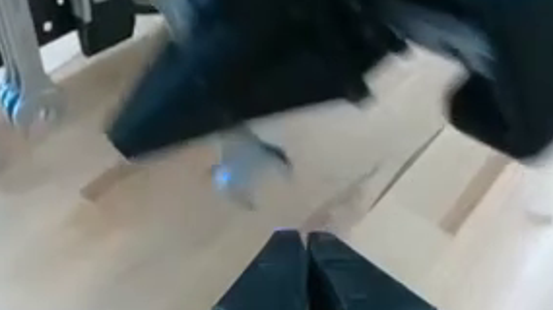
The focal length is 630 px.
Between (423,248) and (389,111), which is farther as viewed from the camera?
(389,111)

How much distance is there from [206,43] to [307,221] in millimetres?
174

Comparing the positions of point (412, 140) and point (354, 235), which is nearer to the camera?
point (354, 235)

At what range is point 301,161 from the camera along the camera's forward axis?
376 mm

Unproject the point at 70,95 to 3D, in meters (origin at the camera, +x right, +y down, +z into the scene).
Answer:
(-0.134, -0.039, 0.403)

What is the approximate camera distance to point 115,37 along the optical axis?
42.1cm

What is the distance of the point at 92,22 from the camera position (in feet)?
1.300

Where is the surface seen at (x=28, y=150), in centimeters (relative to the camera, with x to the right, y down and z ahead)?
(-14.9, -0.3, 36.9)

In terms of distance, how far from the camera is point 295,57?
0.188 m

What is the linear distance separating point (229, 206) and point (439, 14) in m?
0.207

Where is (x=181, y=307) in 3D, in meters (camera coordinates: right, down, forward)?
(-0.047, 0.075, 0.308)

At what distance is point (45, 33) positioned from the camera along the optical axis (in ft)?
1.306

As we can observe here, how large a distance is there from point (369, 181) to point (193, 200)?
0.103m

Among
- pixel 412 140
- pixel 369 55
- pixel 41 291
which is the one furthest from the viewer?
pixel 412 140

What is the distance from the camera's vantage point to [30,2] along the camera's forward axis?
378mm

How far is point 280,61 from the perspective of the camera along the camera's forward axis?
0.620ft

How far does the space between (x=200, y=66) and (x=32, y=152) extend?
0.218 m

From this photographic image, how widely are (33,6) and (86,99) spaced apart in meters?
0.066

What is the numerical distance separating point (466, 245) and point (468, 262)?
0.037 feet

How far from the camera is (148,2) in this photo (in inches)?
13.78

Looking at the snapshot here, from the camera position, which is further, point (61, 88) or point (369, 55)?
point (61, 88)

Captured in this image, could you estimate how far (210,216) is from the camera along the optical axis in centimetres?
34.5

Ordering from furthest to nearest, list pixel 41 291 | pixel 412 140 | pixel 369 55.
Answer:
pixel 412 140 → pixel 41 291 → pixel 369 55
